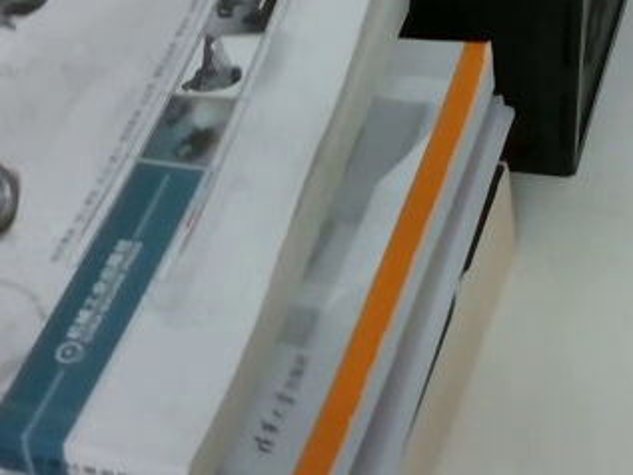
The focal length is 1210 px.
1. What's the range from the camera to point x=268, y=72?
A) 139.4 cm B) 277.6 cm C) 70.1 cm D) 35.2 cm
D
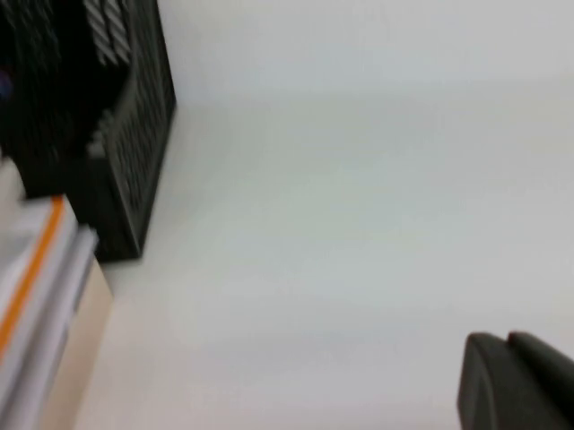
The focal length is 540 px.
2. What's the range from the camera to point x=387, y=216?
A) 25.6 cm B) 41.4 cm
B
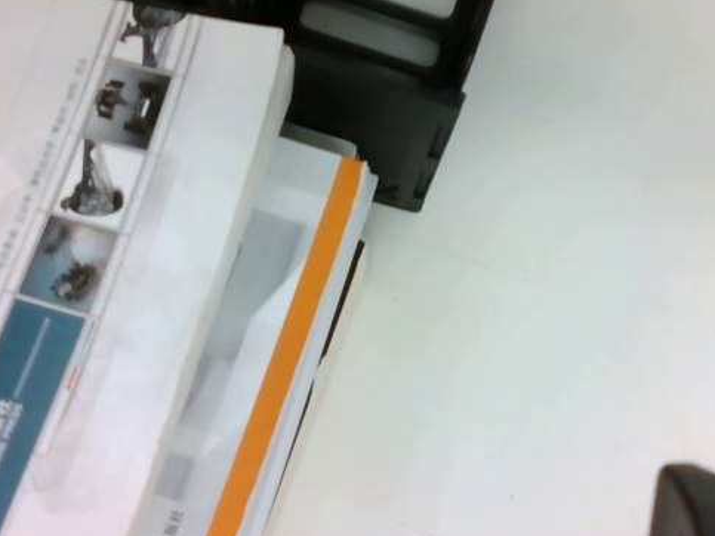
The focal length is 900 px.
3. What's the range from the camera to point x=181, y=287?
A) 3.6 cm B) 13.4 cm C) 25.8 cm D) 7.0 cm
C
